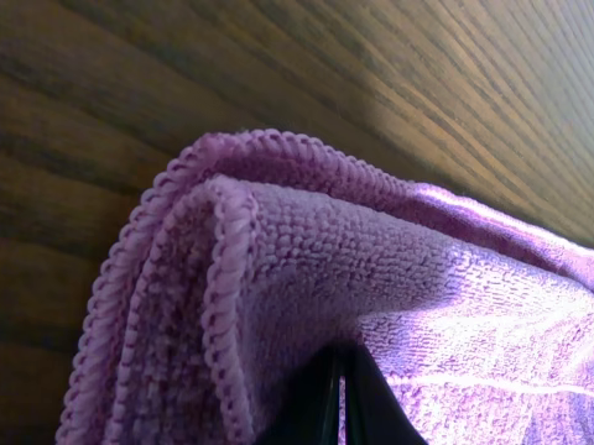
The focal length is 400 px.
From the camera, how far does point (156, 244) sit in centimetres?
6.5

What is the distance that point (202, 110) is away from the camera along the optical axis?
7.3 centimetres

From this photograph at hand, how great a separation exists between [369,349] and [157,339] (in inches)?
2.07

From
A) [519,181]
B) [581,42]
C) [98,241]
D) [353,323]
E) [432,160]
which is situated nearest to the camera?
[98,241]

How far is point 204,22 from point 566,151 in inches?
7.20

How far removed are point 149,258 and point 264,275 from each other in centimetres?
1.8

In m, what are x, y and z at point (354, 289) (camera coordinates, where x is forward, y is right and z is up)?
(0.086, 0.013, -0.014)

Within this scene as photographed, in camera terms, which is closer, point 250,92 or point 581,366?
point 250,92

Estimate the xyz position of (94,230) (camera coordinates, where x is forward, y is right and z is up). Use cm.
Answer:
(6.6, -3.1, -0.1)

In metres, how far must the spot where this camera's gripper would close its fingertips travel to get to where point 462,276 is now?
0.041

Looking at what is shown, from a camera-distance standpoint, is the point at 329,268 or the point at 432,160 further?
the point at 432,160

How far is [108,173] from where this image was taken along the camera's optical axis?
0.066 meters

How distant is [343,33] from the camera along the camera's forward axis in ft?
0.294

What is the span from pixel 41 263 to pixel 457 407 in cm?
13.1

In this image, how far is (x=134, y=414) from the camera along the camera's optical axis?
0.219 ft

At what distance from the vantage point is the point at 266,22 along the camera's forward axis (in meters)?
0.078

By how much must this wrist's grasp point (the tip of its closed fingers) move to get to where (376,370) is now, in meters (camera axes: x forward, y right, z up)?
(-0.018, 0.007, 0.005)

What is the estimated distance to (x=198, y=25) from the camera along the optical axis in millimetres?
71

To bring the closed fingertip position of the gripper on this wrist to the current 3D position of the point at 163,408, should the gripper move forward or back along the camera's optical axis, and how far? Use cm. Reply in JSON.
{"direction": "back", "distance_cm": 2.5}

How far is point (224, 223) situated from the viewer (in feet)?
0.208

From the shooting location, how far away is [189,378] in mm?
71

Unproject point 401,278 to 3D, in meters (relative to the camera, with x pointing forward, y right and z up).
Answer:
(0.091, 0.024, -0.013)

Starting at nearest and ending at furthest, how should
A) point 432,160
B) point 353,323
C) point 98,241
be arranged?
1. point 98,241
2. point 353,323
3. point 432,160

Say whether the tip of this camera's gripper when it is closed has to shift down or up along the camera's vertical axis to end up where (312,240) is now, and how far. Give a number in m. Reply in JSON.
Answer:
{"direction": "up", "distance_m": 0.031}

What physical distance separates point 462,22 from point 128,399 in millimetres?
127

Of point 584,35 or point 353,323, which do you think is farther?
point 584,35

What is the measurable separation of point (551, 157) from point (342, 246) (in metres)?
0.146
